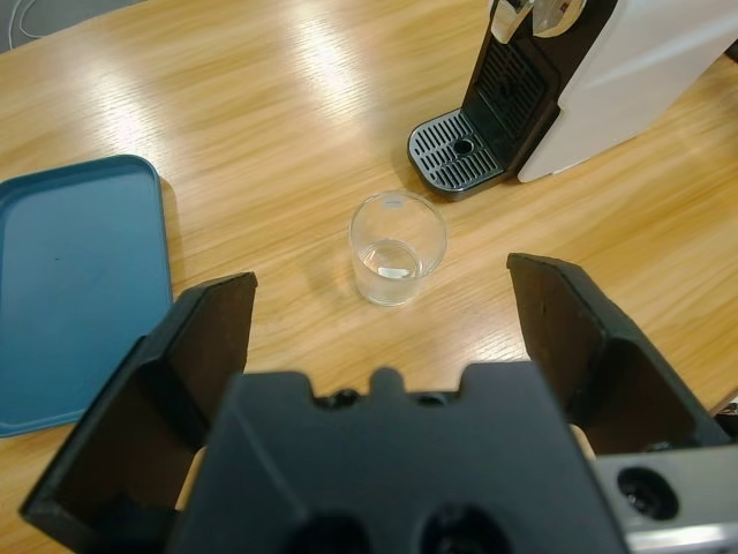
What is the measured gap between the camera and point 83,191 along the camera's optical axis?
1.062 ft

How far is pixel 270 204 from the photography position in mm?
334

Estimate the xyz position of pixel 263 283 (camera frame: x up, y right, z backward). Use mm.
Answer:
(14, -103, -311)

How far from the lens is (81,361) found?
0.28m

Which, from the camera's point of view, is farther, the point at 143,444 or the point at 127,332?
the point at 127,332

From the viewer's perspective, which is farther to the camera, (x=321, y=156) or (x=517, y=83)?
(x=321, y=156)

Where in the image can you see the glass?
(397, 247)

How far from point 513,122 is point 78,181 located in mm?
408

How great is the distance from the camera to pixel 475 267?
1.073 ft

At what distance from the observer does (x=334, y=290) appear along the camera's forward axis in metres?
0.31

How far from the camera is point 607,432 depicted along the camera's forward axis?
8.1cm

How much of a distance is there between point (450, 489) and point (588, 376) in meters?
0.06

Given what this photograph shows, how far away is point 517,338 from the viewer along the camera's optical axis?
12.20 inches

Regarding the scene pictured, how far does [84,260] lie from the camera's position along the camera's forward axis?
12.02 inches

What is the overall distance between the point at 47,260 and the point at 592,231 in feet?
1.70

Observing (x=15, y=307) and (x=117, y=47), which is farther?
(x=117, y=47)

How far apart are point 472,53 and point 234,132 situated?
29.0 cm

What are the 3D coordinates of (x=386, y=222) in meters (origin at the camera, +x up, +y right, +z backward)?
(0.067, 0.009, -0.297)
